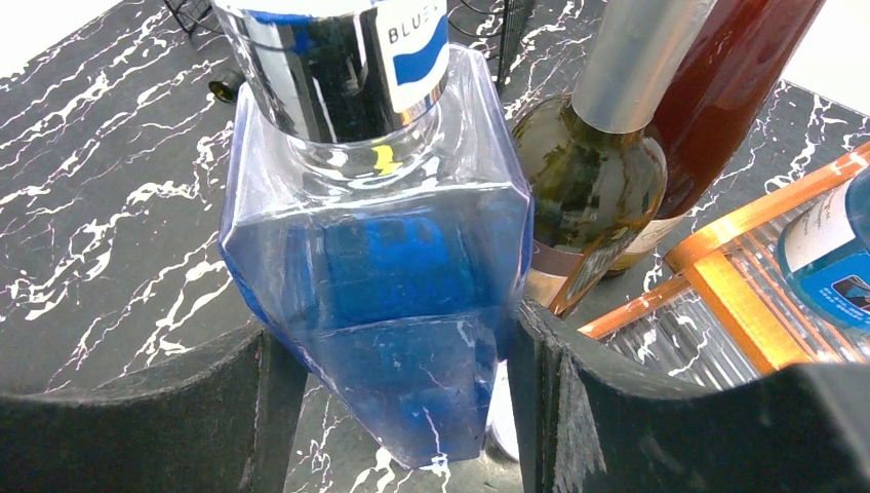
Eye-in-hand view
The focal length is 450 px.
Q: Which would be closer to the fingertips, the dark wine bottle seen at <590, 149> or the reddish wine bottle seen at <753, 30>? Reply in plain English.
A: Between the dark wine bottle seen at <590, 149> and the reddish wine bottle seen at <753, 30>, the end effector is closest to the dark wine bottle.
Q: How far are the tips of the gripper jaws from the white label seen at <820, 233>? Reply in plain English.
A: Straight-line range from the fingertips to the white label seen at <820, 233>: 175 millimetres.
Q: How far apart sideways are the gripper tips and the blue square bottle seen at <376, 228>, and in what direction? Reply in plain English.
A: Measured left/right from the fingertips, the blue square bottle seen at <376, 228> sits 3 millimetres left.
